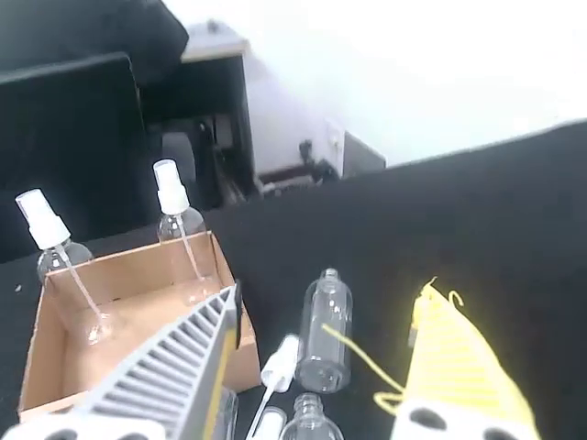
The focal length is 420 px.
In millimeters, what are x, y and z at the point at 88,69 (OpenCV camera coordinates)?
(-276, -205, 594)

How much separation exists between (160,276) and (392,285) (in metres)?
0.23

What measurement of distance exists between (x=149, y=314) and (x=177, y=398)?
1.139 ft

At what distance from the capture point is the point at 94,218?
693 mm

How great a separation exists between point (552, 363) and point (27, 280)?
512 mm

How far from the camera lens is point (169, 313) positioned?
0.41m

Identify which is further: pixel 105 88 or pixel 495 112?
pixel 495 112

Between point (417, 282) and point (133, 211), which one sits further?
point (133, 211)

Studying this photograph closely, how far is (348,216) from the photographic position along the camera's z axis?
1.689 ft

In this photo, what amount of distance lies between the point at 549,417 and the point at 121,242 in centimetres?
46.1

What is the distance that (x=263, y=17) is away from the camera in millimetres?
1598

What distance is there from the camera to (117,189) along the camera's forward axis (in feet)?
2.25

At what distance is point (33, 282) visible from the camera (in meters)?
0.46

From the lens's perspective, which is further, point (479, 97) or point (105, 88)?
point (479, 97)

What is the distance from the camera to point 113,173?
2.205 feet

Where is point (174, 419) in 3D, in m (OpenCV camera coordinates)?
(-0.020, 0.038, 0.078)

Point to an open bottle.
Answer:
(326,335)

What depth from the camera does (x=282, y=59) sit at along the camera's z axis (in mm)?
1667
